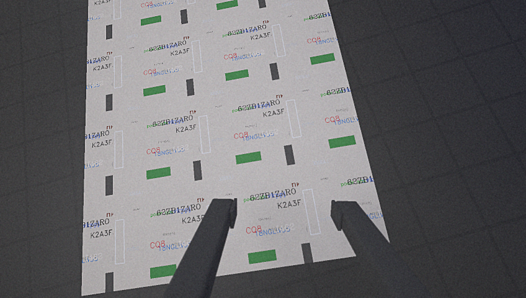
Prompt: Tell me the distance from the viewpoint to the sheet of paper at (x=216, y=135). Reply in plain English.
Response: The sheet of paper sits about 206 millimeters away.

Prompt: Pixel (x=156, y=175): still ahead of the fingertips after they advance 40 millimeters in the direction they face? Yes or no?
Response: Yes

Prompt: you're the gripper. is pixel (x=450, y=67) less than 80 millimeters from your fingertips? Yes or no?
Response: No

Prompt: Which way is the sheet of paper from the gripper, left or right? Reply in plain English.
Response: Left, that's it.

